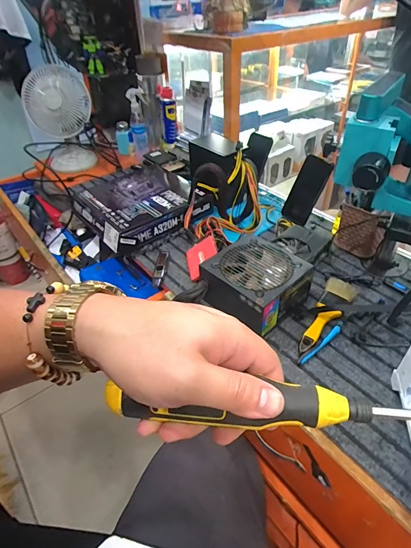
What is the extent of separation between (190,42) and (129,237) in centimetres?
81.6

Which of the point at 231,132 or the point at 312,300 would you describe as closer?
the point at 312,300

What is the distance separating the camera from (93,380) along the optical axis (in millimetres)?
1361

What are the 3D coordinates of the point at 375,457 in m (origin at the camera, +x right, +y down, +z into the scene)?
(0.222, 0.240, 0.441)

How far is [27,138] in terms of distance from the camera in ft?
5.57

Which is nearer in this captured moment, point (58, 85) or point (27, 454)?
point (58, 85)

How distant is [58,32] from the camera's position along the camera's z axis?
3.853 ft

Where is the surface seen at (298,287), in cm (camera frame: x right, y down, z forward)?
(16.5, 2.4, 59.8)

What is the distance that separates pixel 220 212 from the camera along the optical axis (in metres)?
0.85

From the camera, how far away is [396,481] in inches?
16.51

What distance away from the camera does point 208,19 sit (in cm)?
105.0

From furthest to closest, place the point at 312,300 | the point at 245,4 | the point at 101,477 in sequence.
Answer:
the point at 101,477, the point at 245,4, the point at 312,300

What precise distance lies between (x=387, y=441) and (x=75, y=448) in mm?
1130

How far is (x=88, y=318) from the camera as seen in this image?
0.691ft

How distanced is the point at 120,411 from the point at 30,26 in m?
1.70

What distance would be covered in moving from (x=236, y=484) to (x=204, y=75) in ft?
4.76

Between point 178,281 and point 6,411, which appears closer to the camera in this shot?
point 178,281

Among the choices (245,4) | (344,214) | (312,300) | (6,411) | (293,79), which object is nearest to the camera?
(312,300)

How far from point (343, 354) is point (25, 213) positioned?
3.631ft

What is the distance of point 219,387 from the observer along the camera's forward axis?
7.78 inches

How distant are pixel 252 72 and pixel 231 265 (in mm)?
1736

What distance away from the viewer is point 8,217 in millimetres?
1625

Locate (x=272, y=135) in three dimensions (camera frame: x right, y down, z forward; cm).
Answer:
(28.6, -58.9, 143.1)
